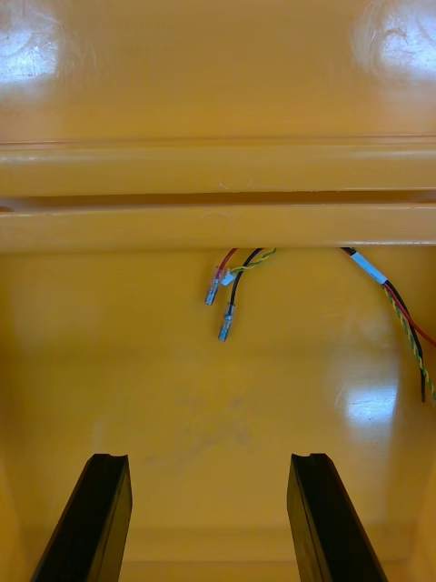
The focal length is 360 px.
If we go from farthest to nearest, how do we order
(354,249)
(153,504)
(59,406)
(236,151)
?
(153,504)
(59,406)
(354,249)
(236,151)

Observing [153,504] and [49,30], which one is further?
[153,504]

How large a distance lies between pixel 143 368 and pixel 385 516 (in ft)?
0.703

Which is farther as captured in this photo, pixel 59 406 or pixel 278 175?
pixel 59 406

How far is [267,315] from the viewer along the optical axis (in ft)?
0.675

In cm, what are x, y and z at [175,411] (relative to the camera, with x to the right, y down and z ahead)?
(-2.2, 7.7, 22.9)

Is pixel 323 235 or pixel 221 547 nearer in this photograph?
pixel 323 235

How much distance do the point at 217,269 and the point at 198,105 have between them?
8.0cm

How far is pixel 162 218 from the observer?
0.123 m

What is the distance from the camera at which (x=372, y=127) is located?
0.171m

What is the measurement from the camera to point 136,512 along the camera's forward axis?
26.2 cm

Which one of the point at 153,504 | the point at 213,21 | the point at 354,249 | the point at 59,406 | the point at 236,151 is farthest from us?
the point at 153,504

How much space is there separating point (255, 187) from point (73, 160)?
0.200ft

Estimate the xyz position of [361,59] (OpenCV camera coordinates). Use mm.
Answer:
(68, -105, 161)

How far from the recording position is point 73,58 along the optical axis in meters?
0.161

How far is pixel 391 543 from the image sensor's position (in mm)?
274

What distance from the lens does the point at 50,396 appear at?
225 mm

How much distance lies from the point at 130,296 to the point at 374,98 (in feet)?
0.517

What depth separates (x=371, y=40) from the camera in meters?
0.158

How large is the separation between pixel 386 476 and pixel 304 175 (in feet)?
0.762

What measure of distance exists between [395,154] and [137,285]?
13.7 centimetres

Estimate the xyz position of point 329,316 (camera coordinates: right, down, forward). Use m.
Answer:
(0.068, 0.014, 0.206)

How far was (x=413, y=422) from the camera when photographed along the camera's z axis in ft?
0.762
